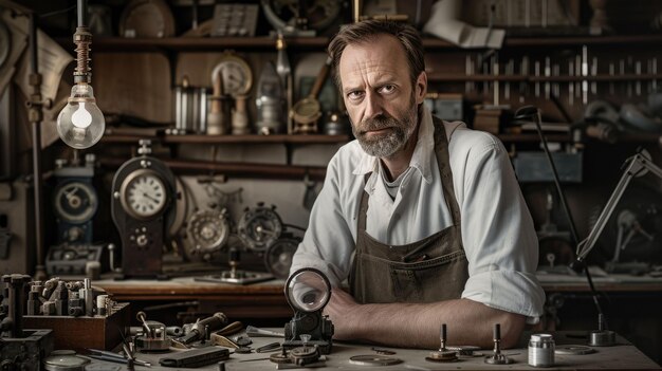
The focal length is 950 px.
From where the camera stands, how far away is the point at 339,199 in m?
3.71

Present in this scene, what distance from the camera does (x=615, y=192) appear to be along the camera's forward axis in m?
4.86

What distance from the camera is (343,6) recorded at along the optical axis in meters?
6.20

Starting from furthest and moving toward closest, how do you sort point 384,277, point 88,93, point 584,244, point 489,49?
point 489,49, point 584,244, point 384,277, point 88,93

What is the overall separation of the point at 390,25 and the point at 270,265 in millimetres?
2370

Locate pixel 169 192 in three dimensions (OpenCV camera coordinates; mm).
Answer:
(-934, 43, 5508)

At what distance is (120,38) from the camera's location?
19.6 feet

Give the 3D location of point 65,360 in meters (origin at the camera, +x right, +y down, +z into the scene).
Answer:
(-0.76, 0.50, 2.73)

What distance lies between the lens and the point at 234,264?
5512 millimetres

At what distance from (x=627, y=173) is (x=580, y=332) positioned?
1.65 meters

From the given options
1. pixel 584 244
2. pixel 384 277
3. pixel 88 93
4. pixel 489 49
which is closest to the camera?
pixel 88 93

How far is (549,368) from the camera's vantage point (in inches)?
106

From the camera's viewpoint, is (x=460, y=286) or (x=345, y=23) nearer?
(x=460, y=286)

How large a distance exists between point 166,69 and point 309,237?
3026 millimetres

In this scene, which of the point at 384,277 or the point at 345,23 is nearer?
the point at 384,277

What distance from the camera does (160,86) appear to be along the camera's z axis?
20.8 ft

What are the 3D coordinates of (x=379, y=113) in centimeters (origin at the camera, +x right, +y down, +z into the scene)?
(17, -26, 341)

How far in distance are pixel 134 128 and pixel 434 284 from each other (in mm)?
3108

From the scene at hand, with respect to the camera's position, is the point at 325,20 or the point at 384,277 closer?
the point at 384,277

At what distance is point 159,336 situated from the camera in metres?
3.01

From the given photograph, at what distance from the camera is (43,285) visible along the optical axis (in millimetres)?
3158

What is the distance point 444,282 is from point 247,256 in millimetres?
2688

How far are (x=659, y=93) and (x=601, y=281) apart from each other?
1.40 m
